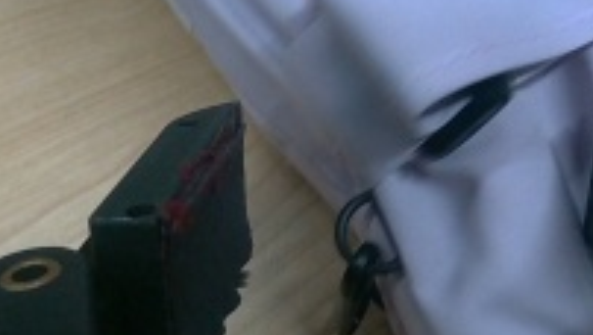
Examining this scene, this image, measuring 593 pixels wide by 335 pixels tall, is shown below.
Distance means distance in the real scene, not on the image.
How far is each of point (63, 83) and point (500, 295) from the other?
0.12m

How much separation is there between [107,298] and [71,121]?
95mm

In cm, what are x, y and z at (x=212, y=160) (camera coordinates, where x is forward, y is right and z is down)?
(8.4, -1.0, -0.1)

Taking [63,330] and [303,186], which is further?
[303,186]

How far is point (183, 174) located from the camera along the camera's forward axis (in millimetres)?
78

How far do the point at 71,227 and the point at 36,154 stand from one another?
22 mm

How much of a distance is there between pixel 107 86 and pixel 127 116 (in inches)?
0.42

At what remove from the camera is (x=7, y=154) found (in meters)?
0.15

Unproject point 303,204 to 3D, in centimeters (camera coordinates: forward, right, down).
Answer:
(14.4, 0.2, 0.8)

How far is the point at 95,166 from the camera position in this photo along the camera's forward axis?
152 mm

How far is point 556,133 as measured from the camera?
0.09m

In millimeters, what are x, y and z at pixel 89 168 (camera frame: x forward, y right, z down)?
(152, -47, 0)

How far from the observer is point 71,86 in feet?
0.54

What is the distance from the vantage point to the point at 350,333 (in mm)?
128

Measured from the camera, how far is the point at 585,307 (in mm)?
81

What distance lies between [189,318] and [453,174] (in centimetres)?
3.9

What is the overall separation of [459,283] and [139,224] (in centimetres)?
4.2

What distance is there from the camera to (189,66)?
164 mm

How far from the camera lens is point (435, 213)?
0.280ft
